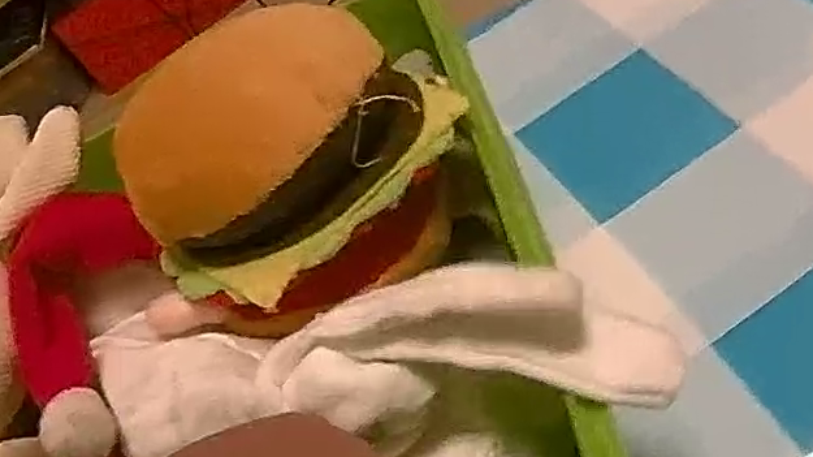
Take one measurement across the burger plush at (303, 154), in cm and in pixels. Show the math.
True span: about 7.9 cm
Edge pixels: (144, 228), (450, 86)
Apparent span = sqrt((450 - 144)^2 + (228 - 86)^2) = 337 px
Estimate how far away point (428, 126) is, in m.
0.216
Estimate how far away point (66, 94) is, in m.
1.167
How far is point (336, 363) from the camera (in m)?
0.186
